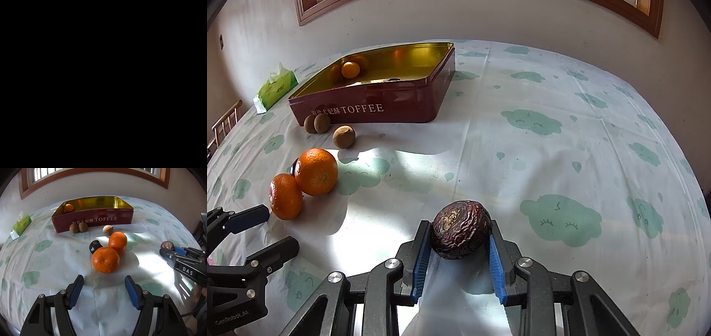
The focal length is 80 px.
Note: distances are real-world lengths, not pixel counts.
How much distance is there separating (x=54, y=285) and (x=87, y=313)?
0.241 ft

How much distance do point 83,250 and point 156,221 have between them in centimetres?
31.1

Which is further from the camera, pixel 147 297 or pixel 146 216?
pixel 146 216

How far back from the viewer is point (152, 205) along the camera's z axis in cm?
43.3

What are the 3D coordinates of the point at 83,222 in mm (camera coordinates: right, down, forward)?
(-54, -87, 191)

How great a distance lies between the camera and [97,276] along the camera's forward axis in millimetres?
127

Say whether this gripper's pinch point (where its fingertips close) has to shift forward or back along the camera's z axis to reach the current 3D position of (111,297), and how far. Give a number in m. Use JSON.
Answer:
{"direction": "back", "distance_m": 0.024}

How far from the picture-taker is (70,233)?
193 mm

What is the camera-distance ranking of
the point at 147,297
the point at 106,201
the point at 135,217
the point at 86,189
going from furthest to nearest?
the point at 86,189 → the point at 106,201 → the point at 135,217 → the point at 147,297

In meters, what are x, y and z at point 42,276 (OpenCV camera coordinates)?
(-0.123, 0.043, 0.119)

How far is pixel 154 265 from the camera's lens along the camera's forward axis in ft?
0.453

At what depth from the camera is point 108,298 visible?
105mm

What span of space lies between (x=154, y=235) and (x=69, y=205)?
0.335 metres

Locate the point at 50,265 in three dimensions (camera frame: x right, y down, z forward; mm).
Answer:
(-109, 20, 136)

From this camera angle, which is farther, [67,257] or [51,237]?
[51,237]

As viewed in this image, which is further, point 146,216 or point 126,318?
point 146,216

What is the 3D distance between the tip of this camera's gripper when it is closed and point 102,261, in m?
0.034

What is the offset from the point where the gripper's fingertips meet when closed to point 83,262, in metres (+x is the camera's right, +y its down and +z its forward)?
(-0.038, -0.022, 0.010)

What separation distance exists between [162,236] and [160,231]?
0.030 meters

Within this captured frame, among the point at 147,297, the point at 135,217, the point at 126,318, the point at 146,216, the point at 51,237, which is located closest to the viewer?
the point at 147,297

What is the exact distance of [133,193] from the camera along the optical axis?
1.709 feet

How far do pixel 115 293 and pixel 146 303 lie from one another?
0.060 m

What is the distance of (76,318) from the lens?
0.083 m

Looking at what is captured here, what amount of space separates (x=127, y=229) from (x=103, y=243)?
8.9cm

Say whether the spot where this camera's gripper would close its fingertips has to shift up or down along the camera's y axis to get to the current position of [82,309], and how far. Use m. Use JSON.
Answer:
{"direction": "down", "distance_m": 0.045}

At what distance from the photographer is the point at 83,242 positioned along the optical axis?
171mm

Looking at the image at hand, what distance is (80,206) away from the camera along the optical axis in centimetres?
29.9
